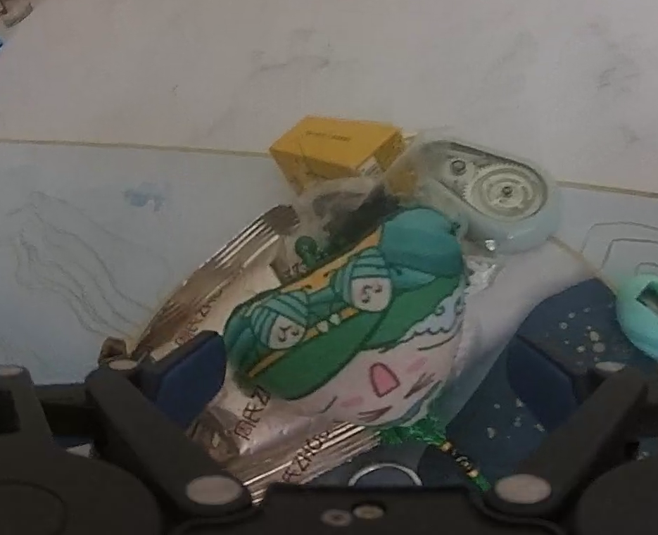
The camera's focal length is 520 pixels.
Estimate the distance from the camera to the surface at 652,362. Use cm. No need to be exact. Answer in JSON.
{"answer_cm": 18}
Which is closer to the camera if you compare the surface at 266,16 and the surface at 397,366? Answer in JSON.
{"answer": "surface at 397,366"}
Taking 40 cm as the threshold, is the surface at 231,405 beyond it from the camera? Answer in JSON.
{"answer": false}
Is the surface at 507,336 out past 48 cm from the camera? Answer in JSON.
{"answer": false}
